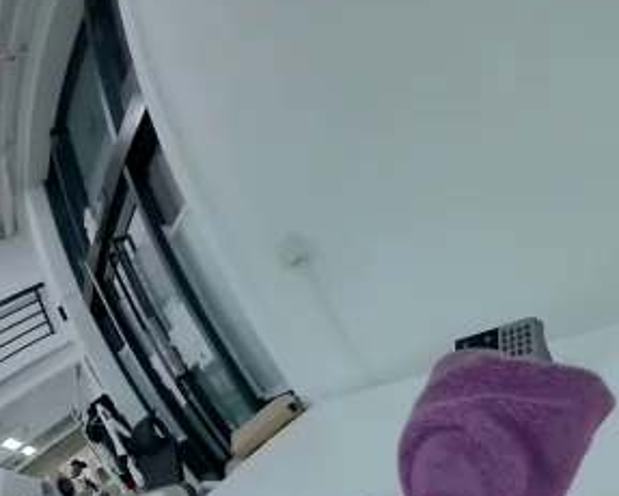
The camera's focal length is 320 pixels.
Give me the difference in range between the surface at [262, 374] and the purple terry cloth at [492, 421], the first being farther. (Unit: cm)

197.2

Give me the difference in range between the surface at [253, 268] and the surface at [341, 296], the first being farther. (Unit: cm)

24.4

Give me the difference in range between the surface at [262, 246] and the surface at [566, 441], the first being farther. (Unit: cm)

112.0

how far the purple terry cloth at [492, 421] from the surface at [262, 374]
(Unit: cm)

213.1

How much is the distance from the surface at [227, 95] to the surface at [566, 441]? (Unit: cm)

132.1

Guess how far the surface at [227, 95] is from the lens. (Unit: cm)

119.7

